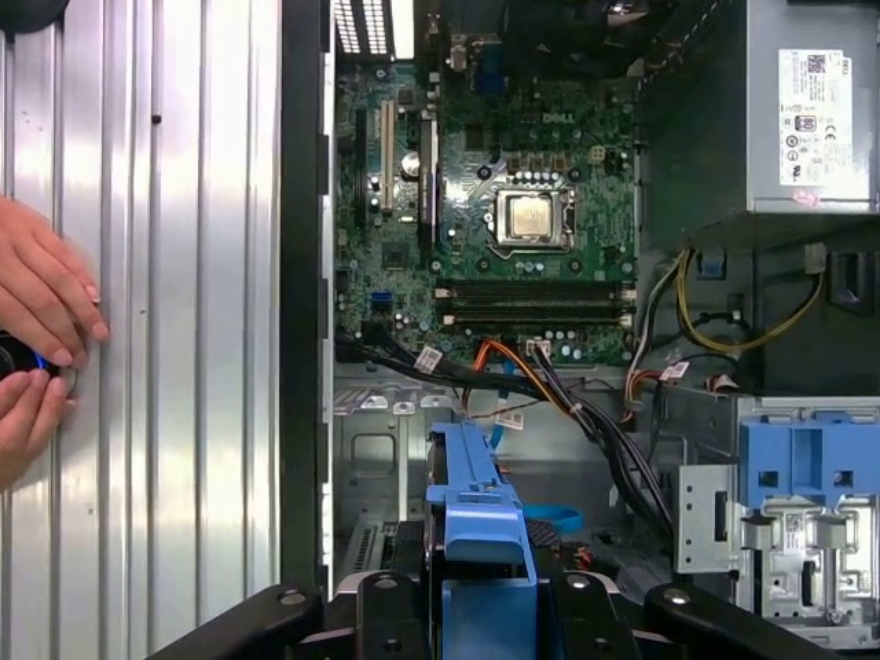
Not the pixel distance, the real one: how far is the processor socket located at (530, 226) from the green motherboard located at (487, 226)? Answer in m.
Best guess: 0.035 m.
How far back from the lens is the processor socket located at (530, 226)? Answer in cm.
Somewhere near 44.3 cm.
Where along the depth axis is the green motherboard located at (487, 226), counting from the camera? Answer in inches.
About 17.5 in from the camera.
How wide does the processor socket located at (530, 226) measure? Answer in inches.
2.2 in, roughly.
